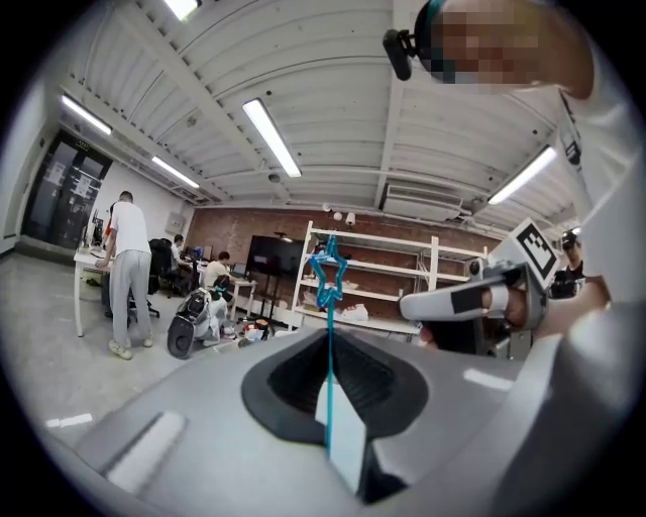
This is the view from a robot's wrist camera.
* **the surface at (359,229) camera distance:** 2.96 meters.
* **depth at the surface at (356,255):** 2.84 meters.
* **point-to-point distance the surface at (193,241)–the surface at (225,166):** 2.82 meters.
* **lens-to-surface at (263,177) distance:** 2.77 meters.
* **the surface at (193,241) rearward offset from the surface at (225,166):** 1.34 meters.
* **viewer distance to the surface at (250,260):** 2.78 meters.
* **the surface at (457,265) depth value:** 2.41 meters.
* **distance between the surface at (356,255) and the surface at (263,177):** 2.45 meters.
